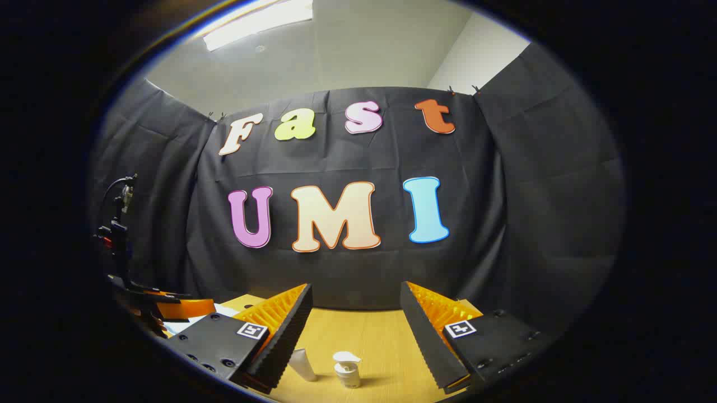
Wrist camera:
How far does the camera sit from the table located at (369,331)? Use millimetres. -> 556 mm
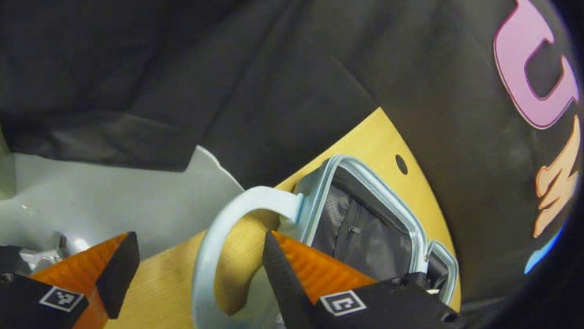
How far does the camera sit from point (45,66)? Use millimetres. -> 263 mm
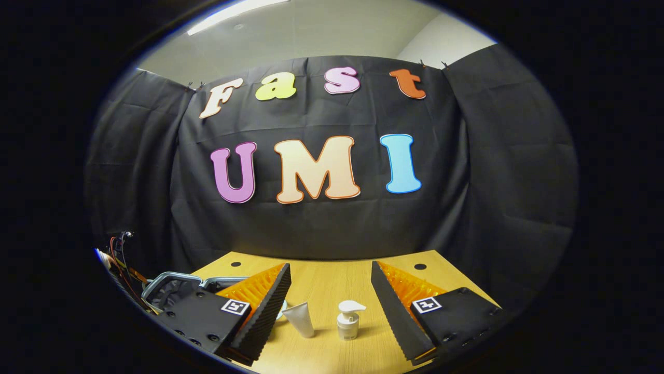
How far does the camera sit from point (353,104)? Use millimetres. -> 861 mm
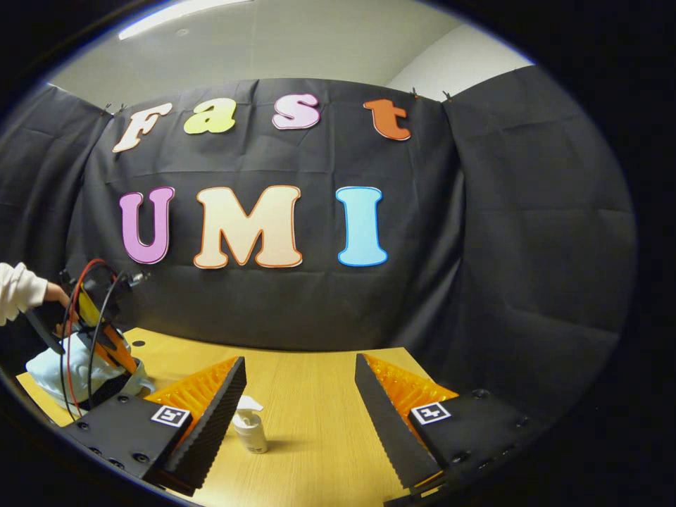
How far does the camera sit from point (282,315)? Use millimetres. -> 764 mm
